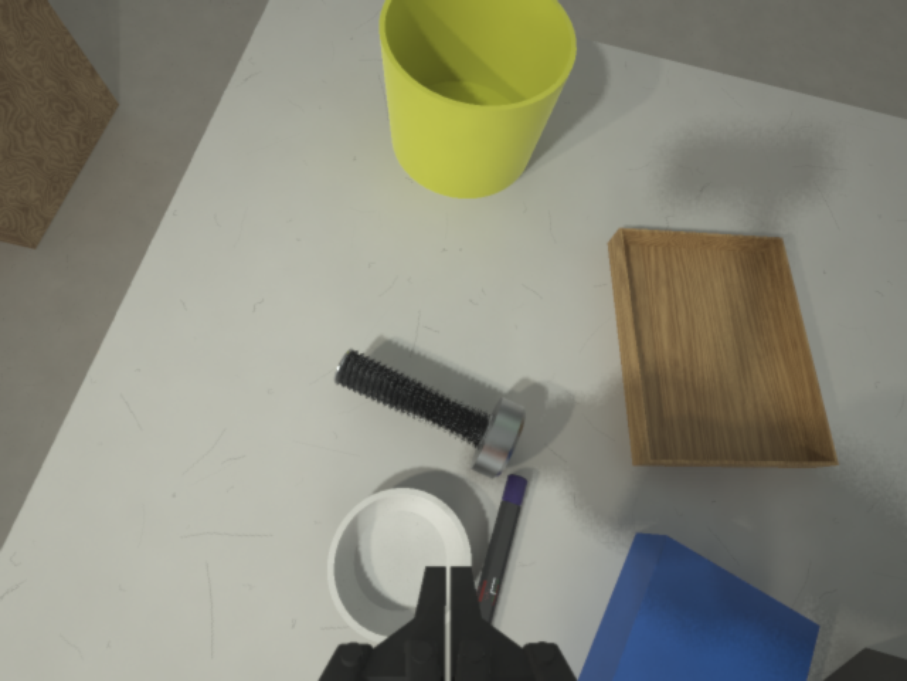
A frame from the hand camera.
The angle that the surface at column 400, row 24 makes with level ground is 86°.
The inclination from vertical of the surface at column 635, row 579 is 0°.
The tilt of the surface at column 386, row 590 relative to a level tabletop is 0°.
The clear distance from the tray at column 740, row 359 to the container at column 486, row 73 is 3 inches.
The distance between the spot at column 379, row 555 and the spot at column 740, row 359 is 9 inches.
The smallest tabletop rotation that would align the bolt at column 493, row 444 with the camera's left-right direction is 24°.
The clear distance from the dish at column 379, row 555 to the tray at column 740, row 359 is 4 inches.
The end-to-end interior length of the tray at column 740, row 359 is 5 inches.
